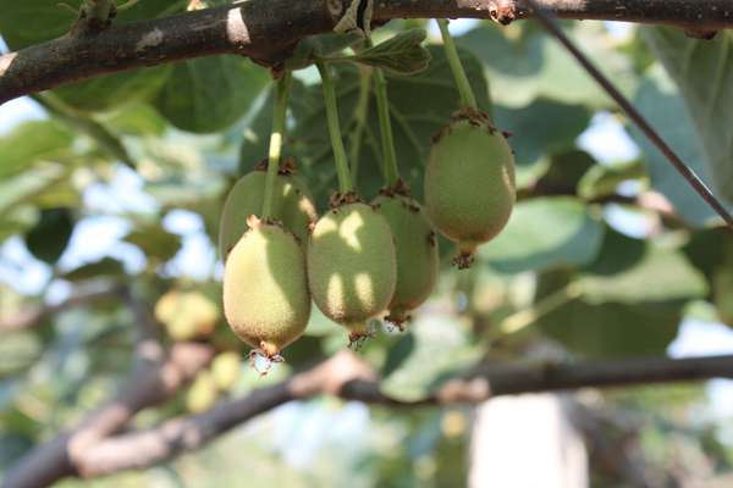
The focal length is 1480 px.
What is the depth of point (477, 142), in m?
0.597
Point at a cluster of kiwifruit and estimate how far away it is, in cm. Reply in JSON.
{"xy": [359, 231], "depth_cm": 57.4}
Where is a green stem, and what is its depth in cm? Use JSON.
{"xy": [276, 142], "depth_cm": 60.8}
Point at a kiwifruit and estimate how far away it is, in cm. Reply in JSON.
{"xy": [469, 183], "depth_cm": 59.0}
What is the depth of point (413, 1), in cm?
54.9
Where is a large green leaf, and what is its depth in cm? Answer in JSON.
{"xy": [406, 112], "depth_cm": 76.7}
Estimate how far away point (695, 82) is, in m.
0.703
